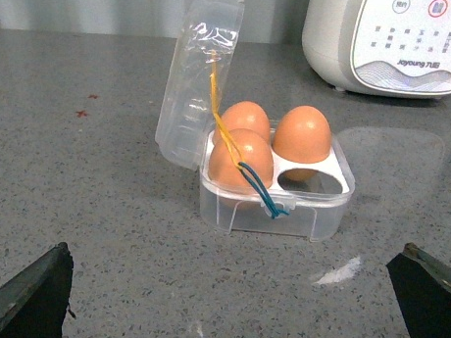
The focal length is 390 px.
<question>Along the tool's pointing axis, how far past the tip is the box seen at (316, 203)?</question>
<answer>Around 12.0 centimetres</answer>
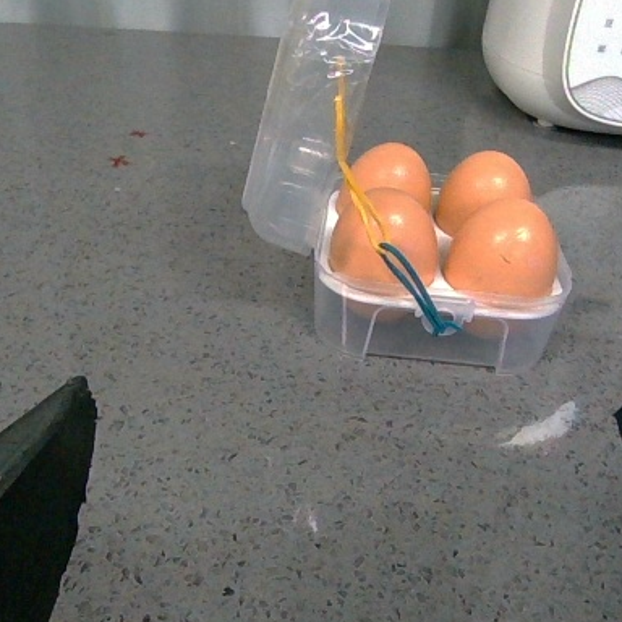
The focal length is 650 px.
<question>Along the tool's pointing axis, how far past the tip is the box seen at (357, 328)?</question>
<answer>Around 12.9 centimetres</answer>
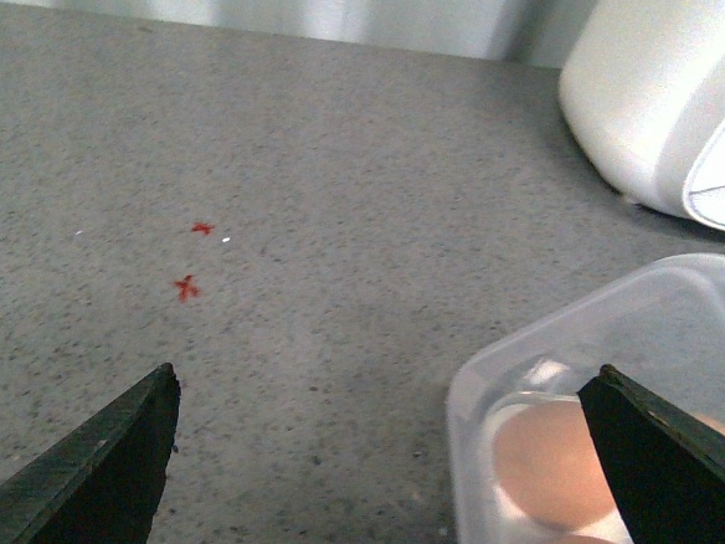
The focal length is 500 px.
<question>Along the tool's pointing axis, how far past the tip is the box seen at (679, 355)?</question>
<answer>Around 13.6 centimetres</answer>
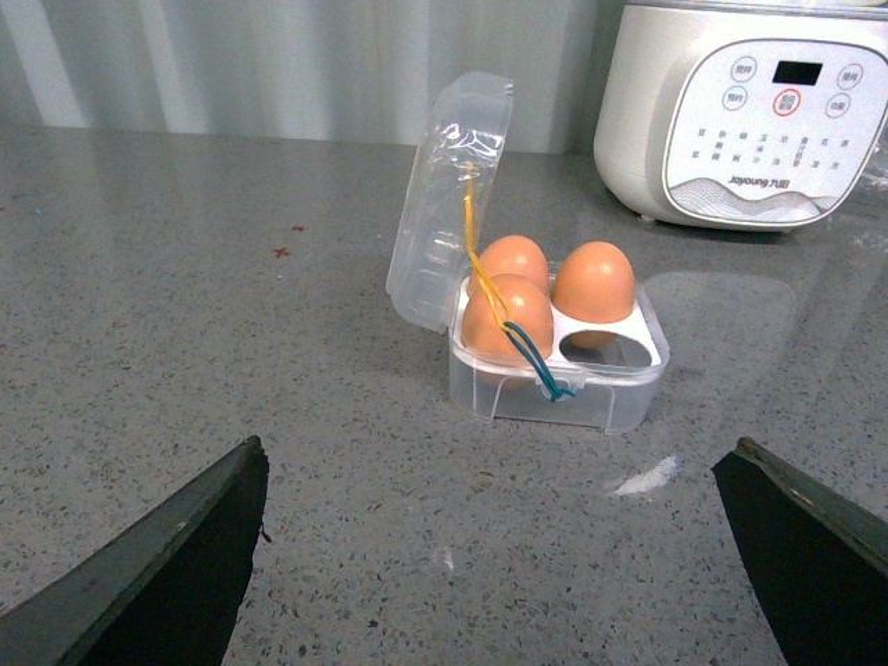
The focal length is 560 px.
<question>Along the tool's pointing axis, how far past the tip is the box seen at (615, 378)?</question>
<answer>Around 12.1 centimetres</answer>
